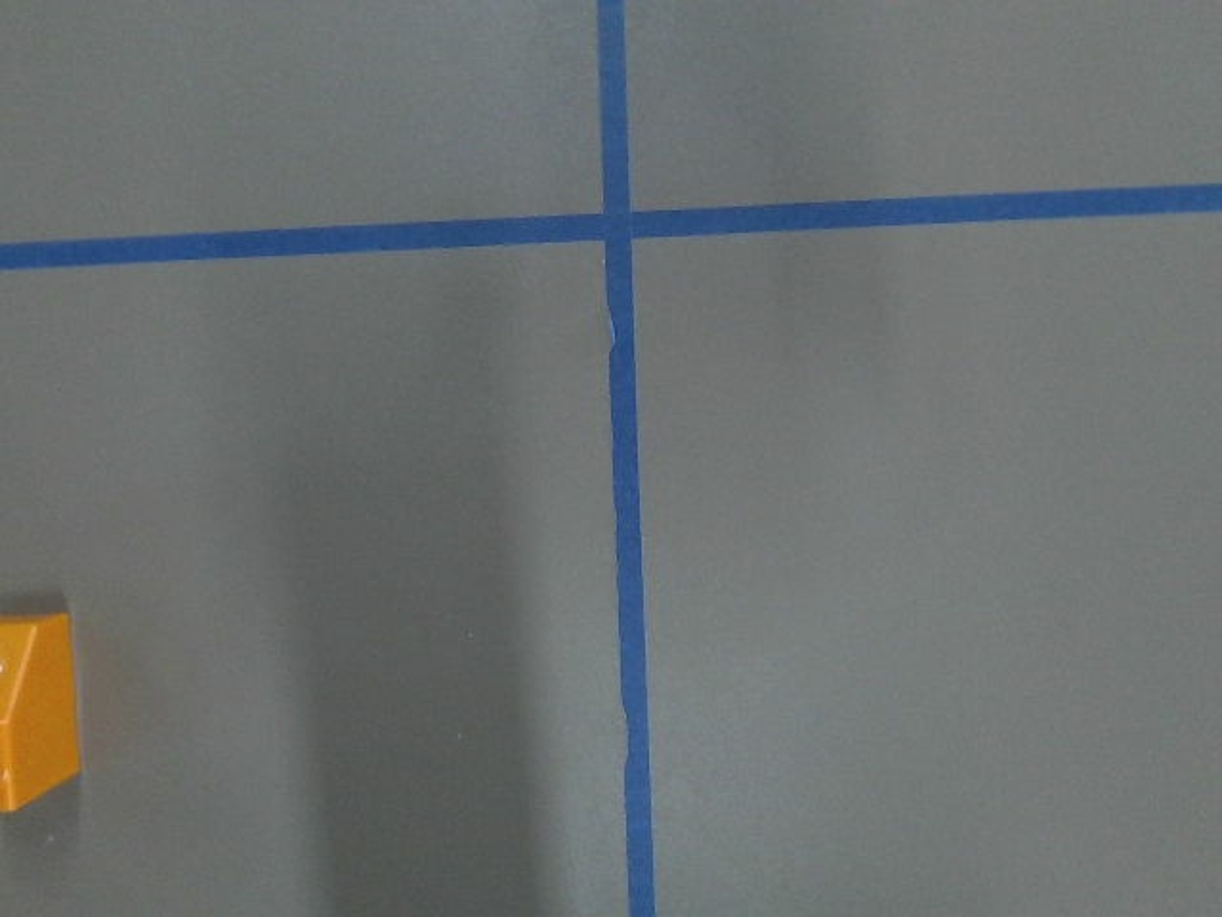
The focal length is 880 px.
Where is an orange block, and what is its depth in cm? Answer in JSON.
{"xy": [41, 749], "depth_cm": 32.2}
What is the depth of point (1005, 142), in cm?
32.3
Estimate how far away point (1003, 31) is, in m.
0.322
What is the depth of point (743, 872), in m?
0.338
